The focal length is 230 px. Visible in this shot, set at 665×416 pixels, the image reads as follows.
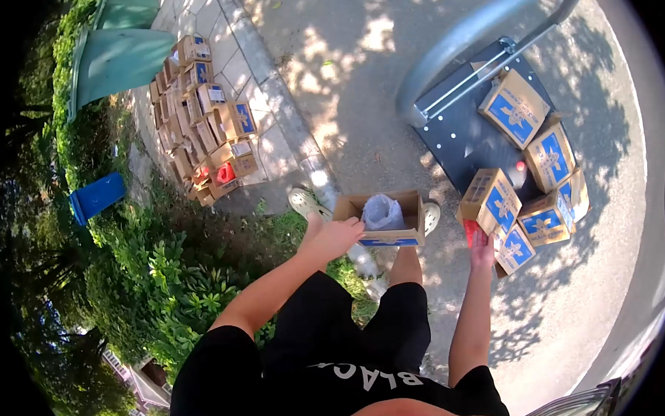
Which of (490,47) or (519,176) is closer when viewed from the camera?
(490,47)

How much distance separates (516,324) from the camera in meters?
1.047

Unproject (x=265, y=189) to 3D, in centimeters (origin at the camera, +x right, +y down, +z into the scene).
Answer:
(-39.8, -10.6, 132.3)

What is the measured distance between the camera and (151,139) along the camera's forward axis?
5.488ft

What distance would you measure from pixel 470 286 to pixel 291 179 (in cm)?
100.3

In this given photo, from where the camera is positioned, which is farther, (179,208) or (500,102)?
(179,208)

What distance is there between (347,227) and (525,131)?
65.9cm

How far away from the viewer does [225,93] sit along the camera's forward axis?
1164mm

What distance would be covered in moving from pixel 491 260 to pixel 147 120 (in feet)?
8.846

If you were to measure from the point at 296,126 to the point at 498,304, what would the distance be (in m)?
1.581

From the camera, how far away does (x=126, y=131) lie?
5.837ft

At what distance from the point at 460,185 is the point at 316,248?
619mm

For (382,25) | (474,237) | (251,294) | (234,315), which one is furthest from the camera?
(382,25)

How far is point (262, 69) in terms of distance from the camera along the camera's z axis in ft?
3.365

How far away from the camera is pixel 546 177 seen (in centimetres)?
52.9

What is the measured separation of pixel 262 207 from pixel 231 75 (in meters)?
0.843

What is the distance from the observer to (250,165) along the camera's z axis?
121.9 centimetres

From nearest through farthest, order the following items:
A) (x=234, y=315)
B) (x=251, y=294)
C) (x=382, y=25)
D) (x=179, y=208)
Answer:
(x=234, y=315)
(x=251, y=294)
(x=382, y=25)
(x=179, y=208)

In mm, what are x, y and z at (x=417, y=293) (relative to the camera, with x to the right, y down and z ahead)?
(260, 265, 634)

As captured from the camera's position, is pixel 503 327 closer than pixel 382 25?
No

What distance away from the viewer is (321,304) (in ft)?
2.096

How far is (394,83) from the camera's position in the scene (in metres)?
0.884

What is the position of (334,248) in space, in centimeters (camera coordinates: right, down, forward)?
(0.4, 9.2, 51.5)
